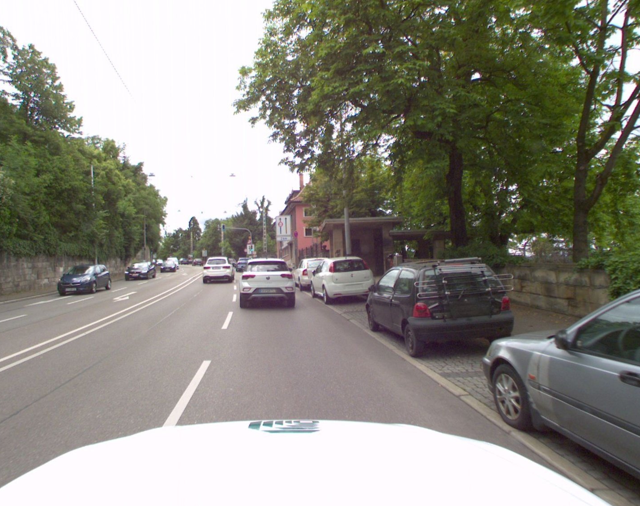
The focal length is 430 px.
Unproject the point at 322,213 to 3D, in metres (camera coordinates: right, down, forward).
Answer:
(-0.01, -2.83, 31.73)

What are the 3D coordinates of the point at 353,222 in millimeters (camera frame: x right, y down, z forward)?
(1740, -1695, 25061)

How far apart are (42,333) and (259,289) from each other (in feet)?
18.6

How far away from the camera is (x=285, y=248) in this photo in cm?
5109

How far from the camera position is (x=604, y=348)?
3.34 metres

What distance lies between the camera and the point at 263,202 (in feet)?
252

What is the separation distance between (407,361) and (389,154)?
354 inches

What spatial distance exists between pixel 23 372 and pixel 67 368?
569 millimetres

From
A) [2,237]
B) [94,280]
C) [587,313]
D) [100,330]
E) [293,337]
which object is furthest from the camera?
[94,280]

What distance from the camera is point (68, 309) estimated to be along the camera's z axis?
1390 centimetres

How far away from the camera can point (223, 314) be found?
12032 millimetres

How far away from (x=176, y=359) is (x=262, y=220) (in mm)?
70676

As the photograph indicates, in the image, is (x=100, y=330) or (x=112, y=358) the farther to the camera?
(x=100, y=330)

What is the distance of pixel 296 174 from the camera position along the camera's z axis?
13.2 meters

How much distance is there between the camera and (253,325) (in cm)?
1005

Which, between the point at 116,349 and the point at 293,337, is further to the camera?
the point at 293,337

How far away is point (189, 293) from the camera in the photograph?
18.8 meters

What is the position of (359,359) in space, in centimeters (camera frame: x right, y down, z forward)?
(56, 161, 674)

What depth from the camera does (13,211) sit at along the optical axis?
19.2 m

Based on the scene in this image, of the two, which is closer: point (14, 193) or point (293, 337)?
point (293, 337)

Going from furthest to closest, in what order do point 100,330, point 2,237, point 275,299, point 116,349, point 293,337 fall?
point 2,237 > point 275,299 > point 100,330 > point 293,337 > point 116,349

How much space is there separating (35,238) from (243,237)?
52.1m

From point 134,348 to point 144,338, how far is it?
0.87m
